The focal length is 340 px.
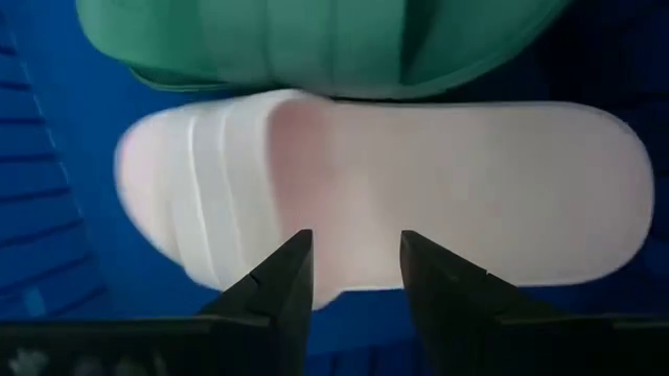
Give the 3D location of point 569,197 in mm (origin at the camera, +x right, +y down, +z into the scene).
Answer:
(95, 5, 136)

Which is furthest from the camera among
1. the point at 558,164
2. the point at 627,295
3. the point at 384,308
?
the point at 384,308

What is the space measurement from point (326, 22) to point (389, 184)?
6.8cm

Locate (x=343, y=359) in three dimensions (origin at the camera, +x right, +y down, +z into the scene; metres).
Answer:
(0.008, 0.135, 0.264)

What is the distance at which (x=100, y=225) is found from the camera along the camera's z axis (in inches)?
12.27

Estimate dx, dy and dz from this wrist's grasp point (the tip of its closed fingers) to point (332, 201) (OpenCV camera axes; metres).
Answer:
(-0.010, -0.012, 0.042)

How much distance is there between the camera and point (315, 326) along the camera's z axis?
0.273 m

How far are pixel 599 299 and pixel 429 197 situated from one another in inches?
5.75

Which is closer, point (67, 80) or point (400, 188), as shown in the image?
point (400, 188)

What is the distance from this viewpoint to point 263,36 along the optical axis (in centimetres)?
12.6

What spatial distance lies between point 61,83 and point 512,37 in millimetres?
353

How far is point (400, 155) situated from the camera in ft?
0.474

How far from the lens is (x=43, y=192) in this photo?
28.8 cm

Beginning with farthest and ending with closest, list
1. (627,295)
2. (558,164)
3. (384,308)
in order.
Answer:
(384,308) → (627,295) → (558,164)

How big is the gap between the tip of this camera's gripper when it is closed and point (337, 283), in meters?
0.050

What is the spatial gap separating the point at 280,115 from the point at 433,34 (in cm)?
6.6

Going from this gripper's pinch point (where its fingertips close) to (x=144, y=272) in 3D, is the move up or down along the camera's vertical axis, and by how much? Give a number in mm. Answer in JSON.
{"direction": "down", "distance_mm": 61}

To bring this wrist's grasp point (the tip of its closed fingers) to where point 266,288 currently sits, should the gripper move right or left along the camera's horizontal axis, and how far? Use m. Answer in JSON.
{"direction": "left", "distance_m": 0.024}

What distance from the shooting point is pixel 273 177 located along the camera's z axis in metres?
0.145

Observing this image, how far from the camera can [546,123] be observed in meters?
0.134

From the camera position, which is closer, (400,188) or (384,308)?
(400,188)

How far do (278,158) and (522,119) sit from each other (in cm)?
10.0

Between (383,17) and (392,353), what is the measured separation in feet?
0.751

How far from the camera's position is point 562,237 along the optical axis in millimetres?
138

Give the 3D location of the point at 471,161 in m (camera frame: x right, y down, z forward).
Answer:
(0.057, -0.010, 0.139)

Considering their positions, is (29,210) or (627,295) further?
(29,210)

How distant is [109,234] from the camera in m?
0.312
